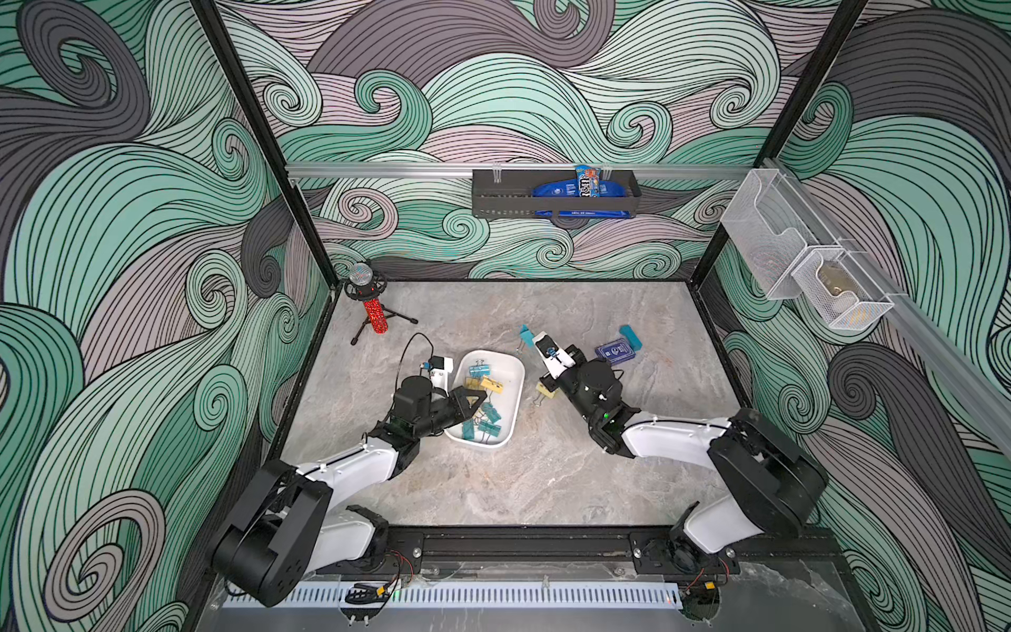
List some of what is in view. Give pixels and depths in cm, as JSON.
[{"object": "red sequin microphone", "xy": [364, 285], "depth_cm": 87.6}, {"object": "teal small box", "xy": [634, 342], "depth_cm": 106.6}, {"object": "white slotted cable duct", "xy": [308, 595], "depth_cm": 71.0}, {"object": "blue snack packet", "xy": [588, 177], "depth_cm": 92.1}, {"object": "black base rail", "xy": [395, 550], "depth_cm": 74.3}]
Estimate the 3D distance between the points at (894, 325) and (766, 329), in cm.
34.5
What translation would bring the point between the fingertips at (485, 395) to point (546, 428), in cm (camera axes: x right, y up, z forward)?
14.3, -9.5, 7.2
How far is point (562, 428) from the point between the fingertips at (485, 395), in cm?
21.7
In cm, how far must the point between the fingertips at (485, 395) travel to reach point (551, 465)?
21.9
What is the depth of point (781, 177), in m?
0.86
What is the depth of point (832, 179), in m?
0.77
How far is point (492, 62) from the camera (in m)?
0.82
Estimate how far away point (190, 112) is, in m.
0.70
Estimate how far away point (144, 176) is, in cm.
61.0
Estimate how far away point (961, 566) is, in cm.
56.3
